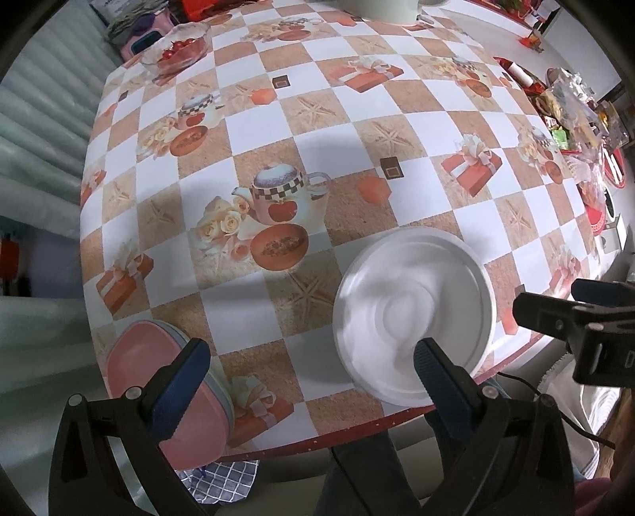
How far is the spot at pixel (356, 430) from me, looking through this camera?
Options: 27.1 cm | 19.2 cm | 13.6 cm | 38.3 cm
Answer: 19.2 cm
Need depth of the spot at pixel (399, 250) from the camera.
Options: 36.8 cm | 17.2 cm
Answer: 17.2 cm
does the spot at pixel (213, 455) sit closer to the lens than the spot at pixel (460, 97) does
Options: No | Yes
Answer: Yes
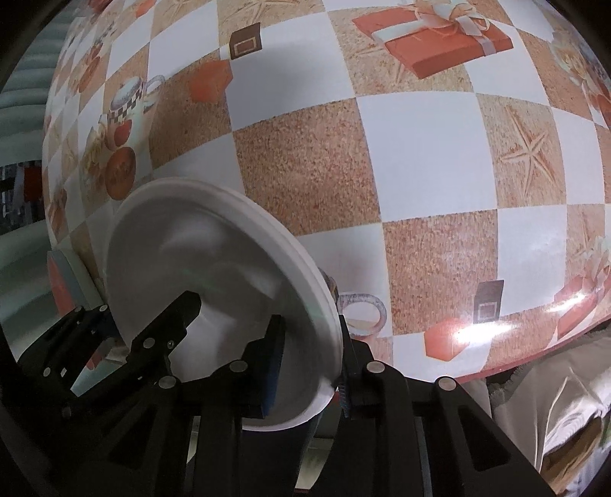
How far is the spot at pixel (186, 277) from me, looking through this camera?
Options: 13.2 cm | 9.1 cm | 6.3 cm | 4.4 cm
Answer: 13.2 cm
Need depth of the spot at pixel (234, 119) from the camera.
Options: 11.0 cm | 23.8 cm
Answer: 11.0 cm
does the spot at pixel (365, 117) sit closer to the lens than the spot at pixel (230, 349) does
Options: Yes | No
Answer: Yes
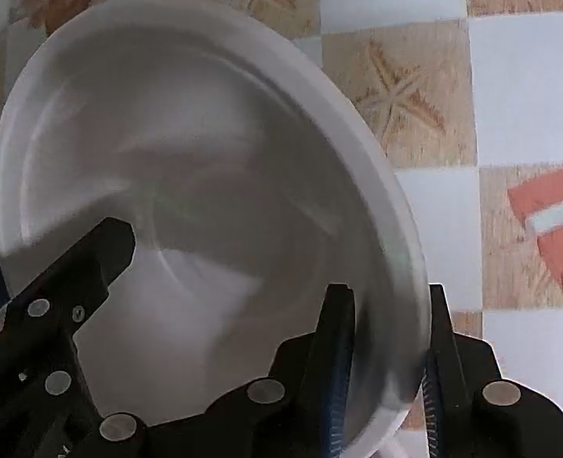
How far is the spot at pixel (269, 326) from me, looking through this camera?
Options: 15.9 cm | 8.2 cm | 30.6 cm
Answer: 15.9 cm
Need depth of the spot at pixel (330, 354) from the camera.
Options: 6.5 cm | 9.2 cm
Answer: 9.2 cm
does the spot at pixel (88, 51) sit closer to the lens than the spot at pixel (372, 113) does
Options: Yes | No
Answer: Yes
